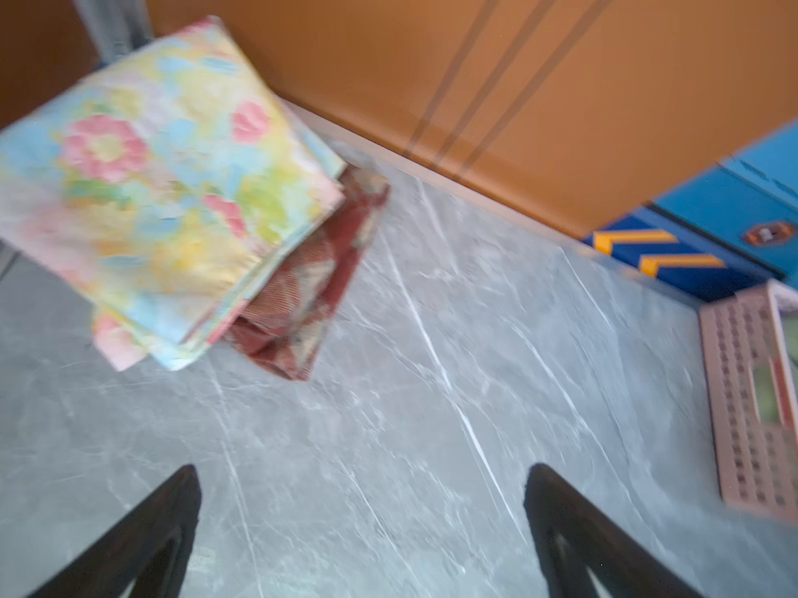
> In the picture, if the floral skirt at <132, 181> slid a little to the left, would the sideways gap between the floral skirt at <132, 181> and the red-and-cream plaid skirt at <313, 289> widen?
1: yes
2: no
1
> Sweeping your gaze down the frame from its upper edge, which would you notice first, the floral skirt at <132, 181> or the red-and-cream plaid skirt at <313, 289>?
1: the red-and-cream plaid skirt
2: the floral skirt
2
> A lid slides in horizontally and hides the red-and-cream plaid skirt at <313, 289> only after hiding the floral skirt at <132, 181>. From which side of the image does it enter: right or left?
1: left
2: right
1
